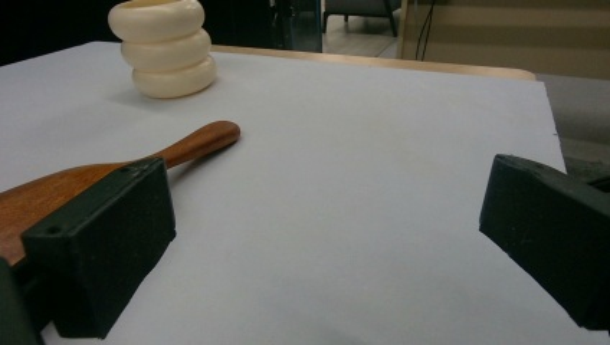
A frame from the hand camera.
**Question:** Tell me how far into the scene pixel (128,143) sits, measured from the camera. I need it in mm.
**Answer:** Close to 295 mm.

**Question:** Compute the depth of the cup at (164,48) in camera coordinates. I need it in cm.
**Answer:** Close to 34.1 cm.

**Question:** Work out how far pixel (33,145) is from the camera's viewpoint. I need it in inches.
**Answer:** The camera is 12.0 in from pixel (33,145).

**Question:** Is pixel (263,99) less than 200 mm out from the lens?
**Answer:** no

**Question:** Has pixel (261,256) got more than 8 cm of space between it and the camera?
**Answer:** yes

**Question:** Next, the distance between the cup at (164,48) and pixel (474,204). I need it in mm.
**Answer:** roughly 337 mm

